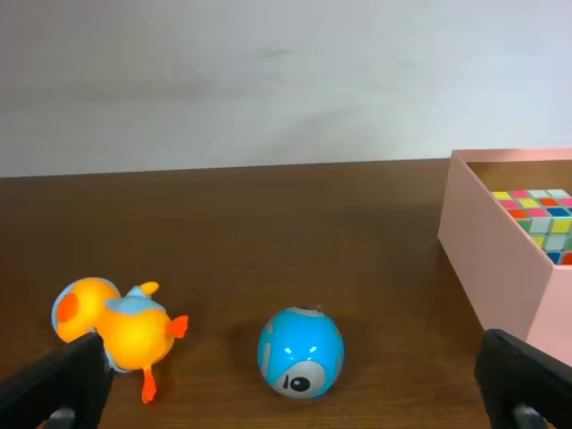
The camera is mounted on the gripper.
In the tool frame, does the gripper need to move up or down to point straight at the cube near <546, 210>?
down
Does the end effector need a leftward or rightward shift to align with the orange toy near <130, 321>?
left
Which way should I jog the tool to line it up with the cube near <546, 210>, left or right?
right
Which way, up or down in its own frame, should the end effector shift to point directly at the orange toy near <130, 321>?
down
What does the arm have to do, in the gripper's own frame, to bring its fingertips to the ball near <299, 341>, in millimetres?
right by 2 mm / down by 106 mm / forward by 113 mm
